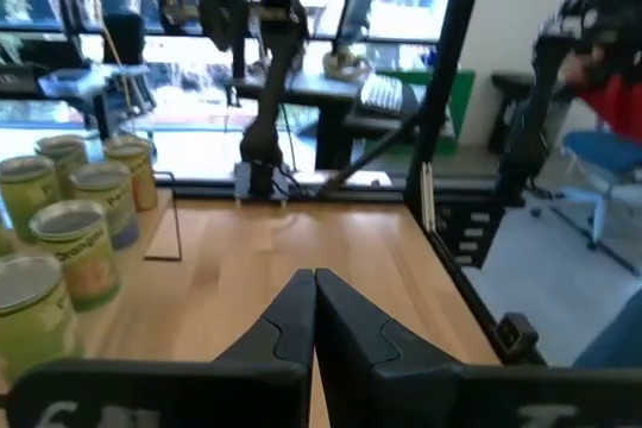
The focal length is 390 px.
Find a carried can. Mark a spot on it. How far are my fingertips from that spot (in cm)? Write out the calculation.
Where the fingertips would meet: pixel (310, 285), depth: about 11.0 cm
Carried can: pixel (100, 180), depth: about 45.5 cm
Forward = object depth - fingertip depth = 45.5 - 11.0 = 34.5 cm
Right of the fingertips: about -21.7 cm
Down from the fingertips: about -6.4 cm
Distance = sqrt(forward^2 + right^2 + down^2) = sqrt(34.5^2 + (-21.7)^2 + (-6.4)^2) = 41.3 cm
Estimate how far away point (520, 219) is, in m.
2.61
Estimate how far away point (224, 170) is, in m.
1.02
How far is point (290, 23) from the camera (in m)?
0.55
